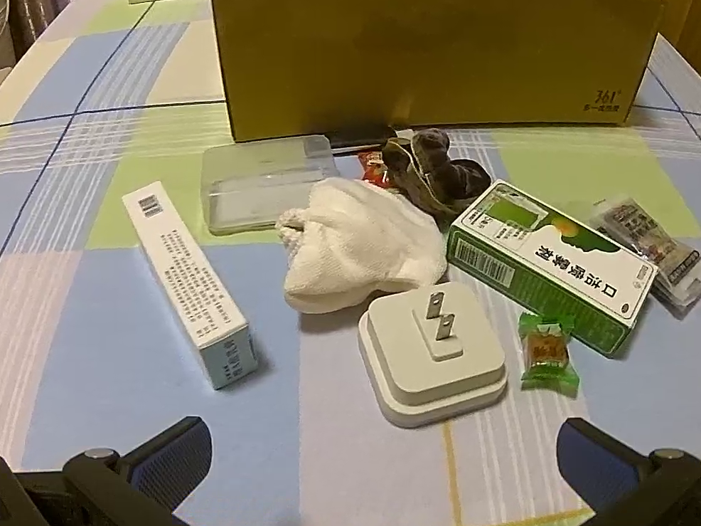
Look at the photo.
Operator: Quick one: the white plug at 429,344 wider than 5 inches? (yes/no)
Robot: no
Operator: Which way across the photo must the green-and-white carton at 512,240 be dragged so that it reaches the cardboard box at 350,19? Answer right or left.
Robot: left
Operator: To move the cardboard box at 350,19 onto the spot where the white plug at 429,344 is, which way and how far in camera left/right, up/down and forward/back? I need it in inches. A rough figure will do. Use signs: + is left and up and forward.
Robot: -2, -8, -3
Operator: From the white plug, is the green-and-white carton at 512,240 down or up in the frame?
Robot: up
